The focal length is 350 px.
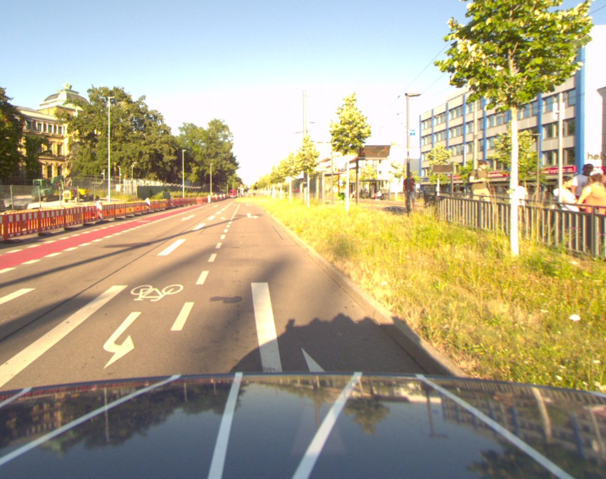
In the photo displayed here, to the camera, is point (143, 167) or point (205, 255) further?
point (143, 167)

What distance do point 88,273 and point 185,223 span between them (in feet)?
38.7

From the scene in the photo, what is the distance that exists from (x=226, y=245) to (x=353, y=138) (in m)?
7.84

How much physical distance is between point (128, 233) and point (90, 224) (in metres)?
6.56

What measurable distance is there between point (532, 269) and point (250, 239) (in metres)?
8.02

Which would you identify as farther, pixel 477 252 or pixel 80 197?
pixel 80 197

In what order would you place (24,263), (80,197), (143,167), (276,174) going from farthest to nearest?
(143,167), (276,174), (80,197), (24,263)

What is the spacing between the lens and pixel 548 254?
6473 millimetres

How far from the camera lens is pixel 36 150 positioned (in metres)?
64.3

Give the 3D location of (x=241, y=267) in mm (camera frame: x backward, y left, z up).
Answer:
(-7816, 1420, -604)

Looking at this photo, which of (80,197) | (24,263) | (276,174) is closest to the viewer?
(24,263)

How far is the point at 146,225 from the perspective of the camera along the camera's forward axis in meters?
18.1

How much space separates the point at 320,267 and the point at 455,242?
3464 millimetres

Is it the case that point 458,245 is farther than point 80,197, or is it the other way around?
point 80,197

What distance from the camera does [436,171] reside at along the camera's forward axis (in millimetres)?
32633

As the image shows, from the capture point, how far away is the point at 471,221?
32.8 ft

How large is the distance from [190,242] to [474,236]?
8268 mm

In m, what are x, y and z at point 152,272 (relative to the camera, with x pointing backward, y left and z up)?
(-7.21, 3.27, -0.73)

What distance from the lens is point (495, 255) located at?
7.41 meters

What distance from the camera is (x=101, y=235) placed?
555 inches

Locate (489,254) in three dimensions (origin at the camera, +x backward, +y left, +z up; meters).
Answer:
(-7.25, -3.28, -0.23)

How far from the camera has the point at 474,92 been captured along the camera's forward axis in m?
5.80

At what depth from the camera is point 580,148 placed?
1735 inches
